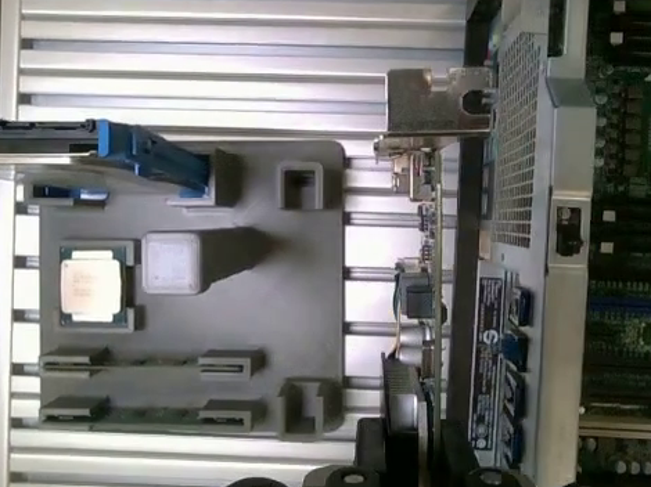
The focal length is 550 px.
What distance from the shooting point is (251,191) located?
1.258ft

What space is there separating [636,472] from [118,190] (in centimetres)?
39.1

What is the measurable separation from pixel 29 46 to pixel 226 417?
0.303 meters

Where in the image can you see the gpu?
(424, 282)

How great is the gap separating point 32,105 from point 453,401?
0.369m

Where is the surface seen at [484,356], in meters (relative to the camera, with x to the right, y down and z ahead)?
(0.107, 0.076, 0.362)

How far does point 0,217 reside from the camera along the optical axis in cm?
41.1

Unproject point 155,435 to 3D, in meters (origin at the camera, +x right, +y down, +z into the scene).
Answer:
(-0.121, 0.138, 0.405)

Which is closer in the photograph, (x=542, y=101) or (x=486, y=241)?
(x=542, y=101)

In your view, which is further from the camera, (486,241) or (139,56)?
(139,56)

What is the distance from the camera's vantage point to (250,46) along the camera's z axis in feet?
1.273

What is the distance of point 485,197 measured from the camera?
0.345 metres

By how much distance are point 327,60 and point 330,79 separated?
1.4 cm

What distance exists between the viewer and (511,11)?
30.0 centimetres

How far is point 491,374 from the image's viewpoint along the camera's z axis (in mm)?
360

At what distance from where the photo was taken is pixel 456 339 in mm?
367

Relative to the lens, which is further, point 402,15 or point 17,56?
point 17,56

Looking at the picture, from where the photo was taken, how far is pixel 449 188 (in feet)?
1.229
